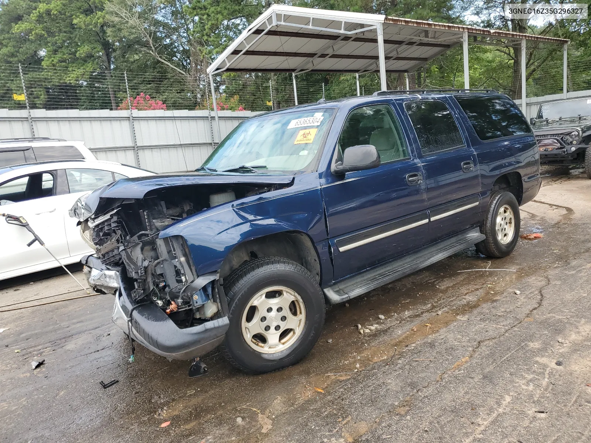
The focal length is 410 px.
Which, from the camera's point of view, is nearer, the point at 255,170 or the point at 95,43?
the point at 255,170

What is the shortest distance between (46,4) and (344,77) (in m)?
26.2

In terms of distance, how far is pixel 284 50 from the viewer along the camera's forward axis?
11.9 meters

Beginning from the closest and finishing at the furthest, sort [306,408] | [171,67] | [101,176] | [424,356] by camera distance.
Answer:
[306,408]
[424,356]
[101,176]
[171,67]

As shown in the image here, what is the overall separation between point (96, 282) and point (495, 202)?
419 cm

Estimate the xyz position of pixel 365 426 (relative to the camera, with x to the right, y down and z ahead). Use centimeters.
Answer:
(40, 118, 236)

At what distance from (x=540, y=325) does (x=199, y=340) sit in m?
2.72

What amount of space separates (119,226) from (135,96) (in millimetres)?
16624

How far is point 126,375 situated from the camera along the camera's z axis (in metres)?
3.20

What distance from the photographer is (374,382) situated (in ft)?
9.10

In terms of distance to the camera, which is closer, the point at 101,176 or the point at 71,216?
the point at 71,216

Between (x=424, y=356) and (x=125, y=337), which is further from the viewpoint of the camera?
(x=125, y=337)

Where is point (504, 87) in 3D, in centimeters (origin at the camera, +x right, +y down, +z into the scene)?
(1263, -810, 2491)

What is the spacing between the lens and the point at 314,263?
3197mm

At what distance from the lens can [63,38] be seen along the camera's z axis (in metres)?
33.0

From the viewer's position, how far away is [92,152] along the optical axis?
12.1 metres

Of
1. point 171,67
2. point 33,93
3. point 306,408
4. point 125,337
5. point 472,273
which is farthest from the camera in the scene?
point 171,67

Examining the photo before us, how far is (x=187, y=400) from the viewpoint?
2.79m

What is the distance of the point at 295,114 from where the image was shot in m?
3.85

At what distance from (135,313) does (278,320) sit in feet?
3.13

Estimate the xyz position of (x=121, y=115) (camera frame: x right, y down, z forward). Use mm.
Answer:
(-5256, -3200, 12453)

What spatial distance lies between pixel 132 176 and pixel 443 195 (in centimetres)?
482

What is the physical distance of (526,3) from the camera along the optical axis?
20797mm
